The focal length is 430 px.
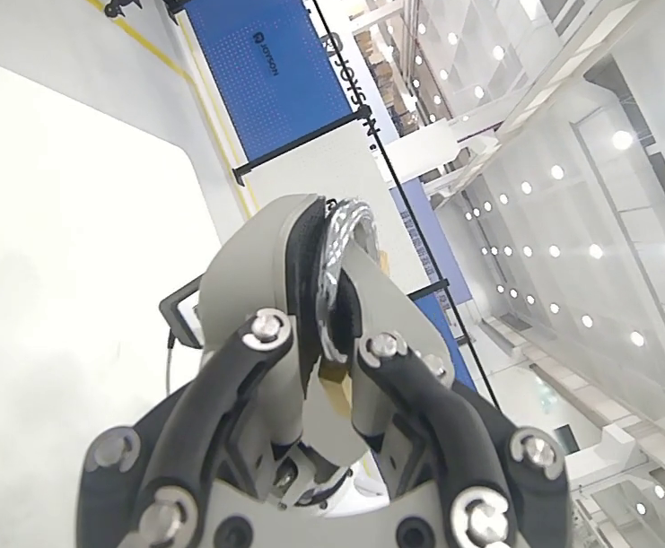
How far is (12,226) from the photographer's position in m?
0.34

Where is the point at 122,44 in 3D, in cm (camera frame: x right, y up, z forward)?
(-117.8, 128.2, 226.6)

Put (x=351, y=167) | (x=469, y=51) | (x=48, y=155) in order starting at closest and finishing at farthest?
(x=48, y=155)
(x=351, y=167)
(x=469, y=51)

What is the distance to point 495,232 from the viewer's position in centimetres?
751.0

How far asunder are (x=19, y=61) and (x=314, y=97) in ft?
7.25

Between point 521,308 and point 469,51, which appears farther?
point 521,308

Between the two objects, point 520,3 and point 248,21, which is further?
point 520,3

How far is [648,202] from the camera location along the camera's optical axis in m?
4.82

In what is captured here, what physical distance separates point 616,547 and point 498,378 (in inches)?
107.92

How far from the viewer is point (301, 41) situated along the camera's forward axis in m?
3.25

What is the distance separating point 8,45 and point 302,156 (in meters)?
2.17

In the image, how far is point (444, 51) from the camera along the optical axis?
21.262 ft

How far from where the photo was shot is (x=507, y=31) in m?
5.16

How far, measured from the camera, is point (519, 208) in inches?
282.69

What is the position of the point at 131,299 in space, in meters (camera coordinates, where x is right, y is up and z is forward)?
(-0.216, -0.027, 0.460)

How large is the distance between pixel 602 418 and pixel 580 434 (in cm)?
51.6

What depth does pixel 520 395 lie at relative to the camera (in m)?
7.07

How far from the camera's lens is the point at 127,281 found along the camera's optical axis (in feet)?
1.52

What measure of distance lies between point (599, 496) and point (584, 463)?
102.2 centimetres

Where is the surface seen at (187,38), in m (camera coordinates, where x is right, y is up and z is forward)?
(-1.218, 1.969, 3.404)

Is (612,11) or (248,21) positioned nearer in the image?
(248,21)

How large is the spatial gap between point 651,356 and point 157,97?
6.83 m

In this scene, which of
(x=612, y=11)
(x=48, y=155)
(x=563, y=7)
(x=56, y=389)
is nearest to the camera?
(x=56, y=389)
